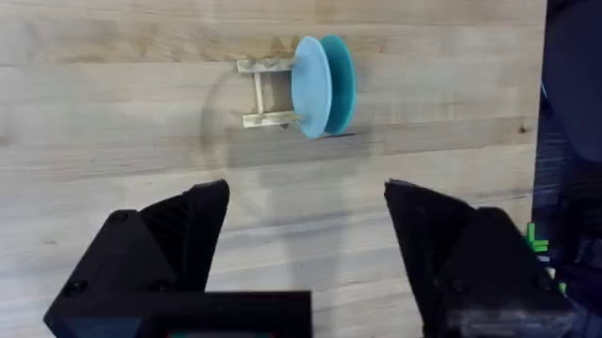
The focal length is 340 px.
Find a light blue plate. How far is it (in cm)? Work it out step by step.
Pixel: (310, 76)
Opposite edges: (311, 38), (311, 137)
Span in the image = 137 - 38 = 99 px
True span ≈ 10.9 cm
Depth = focal length × true span / span in the image = 340 × 10.9 / 99 = 37.4 cm
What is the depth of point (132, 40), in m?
0.404
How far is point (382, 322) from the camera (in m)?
0.545
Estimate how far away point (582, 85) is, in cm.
108.5
